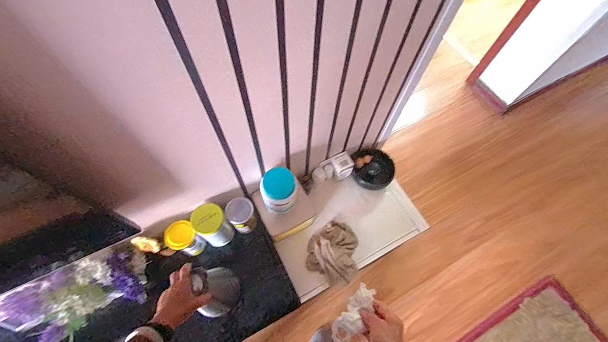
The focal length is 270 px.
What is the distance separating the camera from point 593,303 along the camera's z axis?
131.9 cm

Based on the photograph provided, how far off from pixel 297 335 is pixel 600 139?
225.4cm

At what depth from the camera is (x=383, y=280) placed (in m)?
1.375

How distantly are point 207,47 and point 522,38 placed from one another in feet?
6.055

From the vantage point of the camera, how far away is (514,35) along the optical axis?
159.0cm

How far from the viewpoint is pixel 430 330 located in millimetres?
1264

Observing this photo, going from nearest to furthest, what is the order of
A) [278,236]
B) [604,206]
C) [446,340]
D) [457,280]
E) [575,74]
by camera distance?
[278,236] → [446,340] → [457,280] → [604,206] → [575,74]

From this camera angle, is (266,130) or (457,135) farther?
(457,135)

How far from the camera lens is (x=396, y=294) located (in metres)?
1.345

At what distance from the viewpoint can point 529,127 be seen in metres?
1.802

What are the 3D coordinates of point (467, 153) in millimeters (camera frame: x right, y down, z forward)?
(1016, -108, 1702)

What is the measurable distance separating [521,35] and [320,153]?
4.879ft

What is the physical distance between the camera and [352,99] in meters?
0.769

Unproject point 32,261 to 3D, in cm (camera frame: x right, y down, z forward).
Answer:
(-55.8, 18.6, 56.2)

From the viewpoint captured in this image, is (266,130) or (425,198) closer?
(266,130)

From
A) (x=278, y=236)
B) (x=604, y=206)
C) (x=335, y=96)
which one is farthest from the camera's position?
(x=604, y=206)

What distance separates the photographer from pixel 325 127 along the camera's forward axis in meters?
0.851

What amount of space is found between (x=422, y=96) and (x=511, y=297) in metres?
1.268

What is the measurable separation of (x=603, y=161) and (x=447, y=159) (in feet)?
3.196

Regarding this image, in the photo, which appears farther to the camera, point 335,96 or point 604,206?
point 604,206

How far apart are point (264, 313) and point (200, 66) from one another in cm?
76.9

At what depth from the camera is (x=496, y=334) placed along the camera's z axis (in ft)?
4.129

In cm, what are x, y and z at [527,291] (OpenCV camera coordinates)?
(108.9, 58.8, 133.4)
